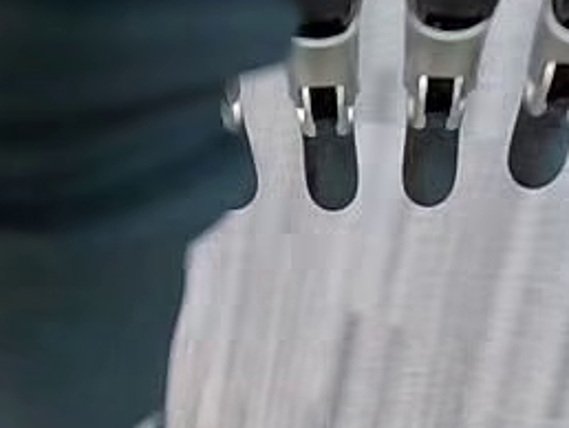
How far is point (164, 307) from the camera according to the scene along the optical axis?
0.212 ft

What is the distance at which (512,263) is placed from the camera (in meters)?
0.701

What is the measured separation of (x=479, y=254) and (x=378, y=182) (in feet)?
0.519

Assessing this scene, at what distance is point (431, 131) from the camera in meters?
0.172

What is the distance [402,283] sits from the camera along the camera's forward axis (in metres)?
0.787

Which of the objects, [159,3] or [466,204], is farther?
[466,204]

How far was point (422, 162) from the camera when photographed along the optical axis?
181 mm

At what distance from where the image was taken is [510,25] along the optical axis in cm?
73.9

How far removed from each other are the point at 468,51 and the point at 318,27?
3.6 cm

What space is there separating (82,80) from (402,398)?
763mm

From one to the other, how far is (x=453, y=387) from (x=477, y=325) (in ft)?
0.238

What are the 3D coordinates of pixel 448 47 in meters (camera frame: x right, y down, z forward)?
(0.033, -0.032, 0.147)

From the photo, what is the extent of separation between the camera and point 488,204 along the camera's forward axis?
0.728 metres

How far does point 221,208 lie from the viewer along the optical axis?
68 mm

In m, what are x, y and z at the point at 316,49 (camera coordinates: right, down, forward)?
(0.006, -0.029, 0.135)

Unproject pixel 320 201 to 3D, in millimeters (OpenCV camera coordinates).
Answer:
(10, -3, 182)

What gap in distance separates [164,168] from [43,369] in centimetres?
1.9

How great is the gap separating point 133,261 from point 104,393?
1.2cm

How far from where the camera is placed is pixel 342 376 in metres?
0.830

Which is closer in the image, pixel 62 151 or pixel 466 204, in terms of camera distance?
pixel 62 151
